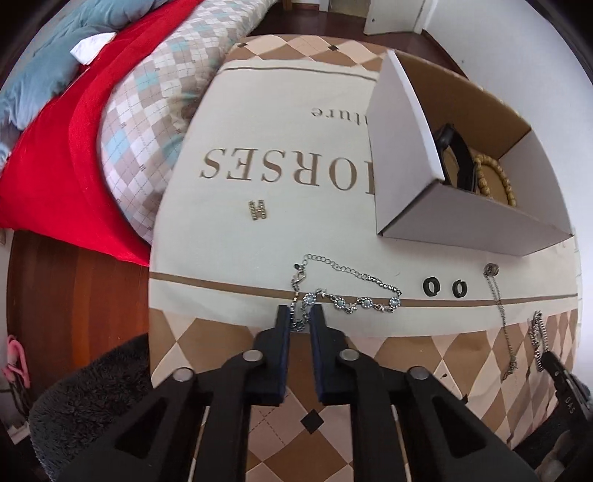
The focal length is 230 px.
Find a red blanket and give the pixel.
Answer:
(55, 156)

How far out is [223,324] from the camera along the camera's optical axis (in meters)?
0.128

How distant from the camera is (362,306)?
134 millimetres

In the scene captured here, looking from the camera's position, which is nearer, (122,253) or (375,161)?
(375,161)

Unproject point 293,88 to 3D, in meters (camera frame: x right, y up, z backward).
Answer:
(-0.005, 0.157, -0.179)

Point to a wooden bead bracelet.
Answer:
(500, 182)

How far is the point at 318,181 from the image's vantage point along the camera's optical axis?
153 mm

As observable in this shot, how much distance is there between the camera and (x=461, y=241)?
0.133 meters

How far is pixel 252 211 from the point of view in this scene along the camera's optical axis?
0.146 m

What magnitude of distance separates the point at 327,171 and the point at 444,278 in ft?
0.381

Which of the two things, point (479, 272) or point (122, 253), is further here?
point (122, 253)

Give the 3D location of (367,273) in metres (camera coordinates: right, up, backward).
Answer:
(0.044, -0.013, -0.139)

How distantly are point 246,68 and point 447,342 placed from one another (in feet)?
1.058

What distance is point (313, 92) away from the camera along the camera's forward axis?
7.00 inches

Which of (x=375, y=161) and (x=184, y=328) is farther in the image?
(x=375, y=161)

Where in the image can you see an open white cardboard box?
(463, 219)

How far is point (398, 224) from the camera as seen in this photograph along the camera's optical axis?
0.398 feet

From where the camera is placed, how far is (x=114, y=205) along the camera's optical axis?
0.201 metres

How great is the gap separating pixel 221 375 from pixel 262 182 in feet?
0.406

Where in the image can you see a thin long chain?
(504, 315)

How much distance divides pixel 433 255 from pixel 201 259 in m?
0.160
